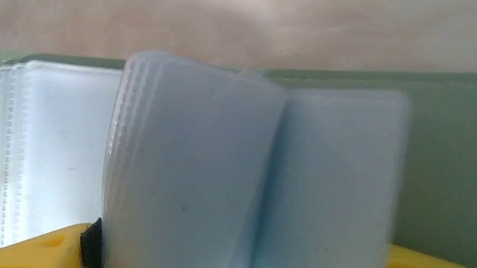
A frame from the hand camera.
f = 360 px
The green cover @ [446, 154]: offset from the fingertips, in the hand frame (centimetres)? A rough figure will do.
5 centimetres right, 3 centimetres up, 0 centimetres back
